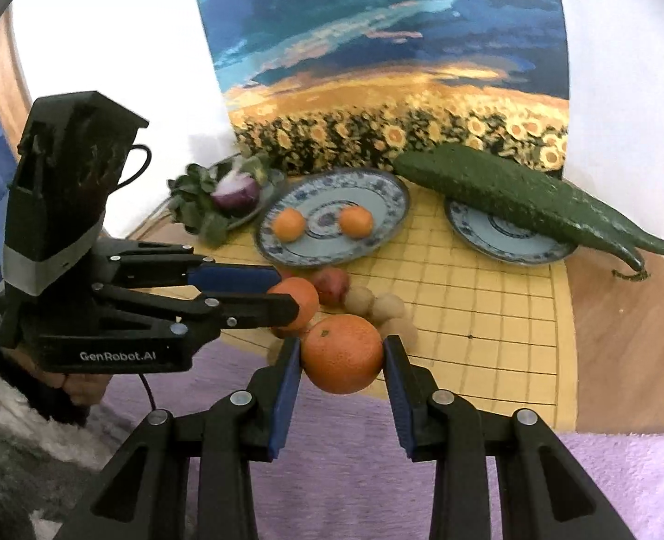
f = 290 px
How far does the purple onion near [236, 189] lie from the point of view of this shot? I need it in mm. Number only. Answer: 332
Please report the distance between the lens and the spot at [441, 106]. I need it in mm. Number only. Answer: 272
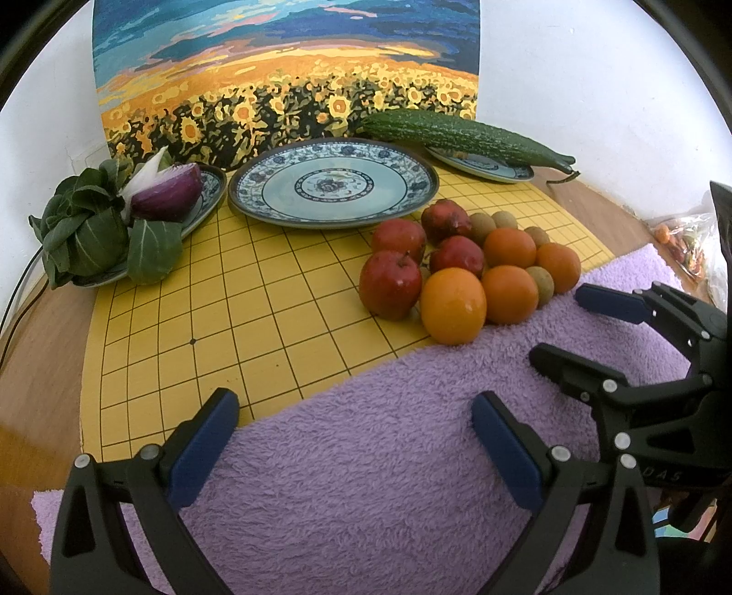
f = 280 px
How far does the yellow grid board near [228, 297] lie from the point of view of this shot? I need it in mm. Number only. Answer: 151
Please report the distance between the lens and the purple towel near [366, 457]. I need it in mm. Number only. Answer: 95
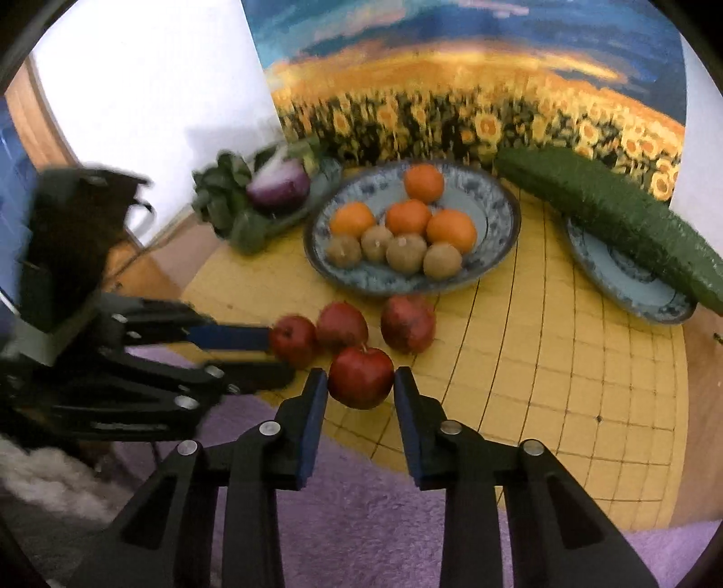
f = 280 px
How far does the gripped apple near [362, 378] lie from the point of view of this shot? I need it in mm. Number only. Answer: 115
Please report the distance between the lens and the spot at [517, 247]. I need it in mm. Number only. Answer: 184
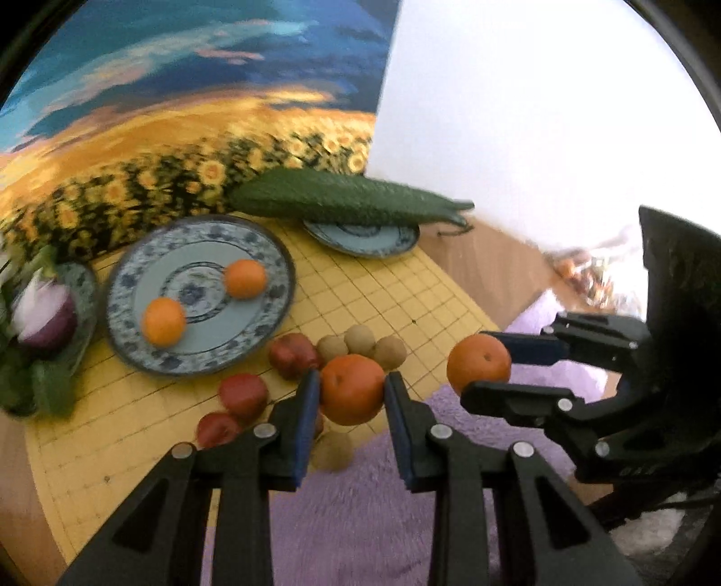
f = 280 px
How far does the spot at [269, 327] lie from the point of view of this shot? I need it in mm. Number only. Answer: 192
Please report the distance between the lens and the purple fleece cover near [360, 518]. I need it in mm. Number only. Answer: 131
